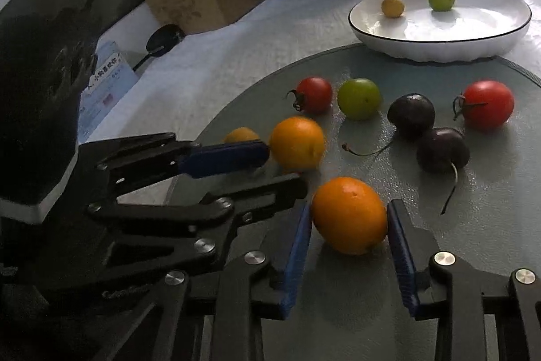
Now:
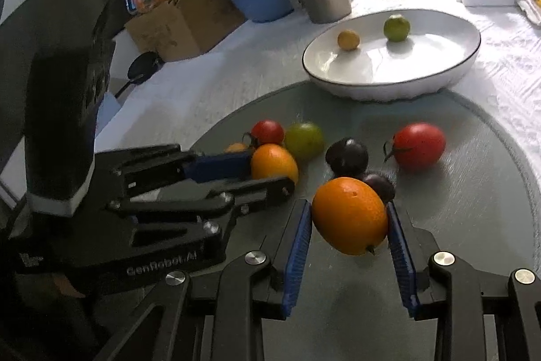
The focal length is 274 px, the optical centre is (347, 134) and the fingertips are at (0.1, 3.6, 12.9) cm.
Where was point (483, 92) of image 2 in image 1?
[535, 62]
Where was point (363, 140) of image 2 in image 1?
[428, 96]
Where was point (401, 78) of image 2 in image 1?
[463, 37]
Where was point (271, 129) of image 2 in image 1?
[321, 85]
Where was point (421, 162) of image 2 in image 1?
[493, 119]
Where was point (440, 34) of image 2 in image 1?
[485, 7]
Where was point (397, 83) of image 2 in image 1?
[461, 41]
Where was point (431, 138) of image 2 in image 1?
[503, 95]
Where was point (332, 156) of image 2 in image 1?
[394, 113]
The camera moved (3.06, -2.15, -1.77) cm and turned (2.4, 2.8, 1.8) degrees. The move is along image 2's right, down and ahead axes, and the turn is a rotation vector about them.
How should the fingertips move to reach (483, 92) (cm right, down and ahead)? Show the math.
Match in image 1: (535, 62)
Lens distortion: too large to triangulate
Depth by eye: about 21.4 cm
Right of the camera: about 11.7 cm
Down from the camera: about -3.6 cm
Offset = (right, down, depth) - fingertips = (11.7, -3.6, 21.4) - (0.1, 3.6, 12.9) = (11.6, -7.2, 8.5) cm
Between the fingers? no
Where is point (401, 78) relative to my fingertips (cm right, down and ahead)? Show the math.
Match in image 1: (463, 37)
Lens distortion: too large to triangulate
Depth by eye: about 24.3 cm
Right of the camera: about 4.9 cm
Down from the camera: about -5.1 cm
Offset = (right, down, depth) - fingertips = (4.9, -5.1, 24.3) - (0.1, 3.6, 12.9) = (4.8, -8.7, 11.4) cm
Between the fingers? no
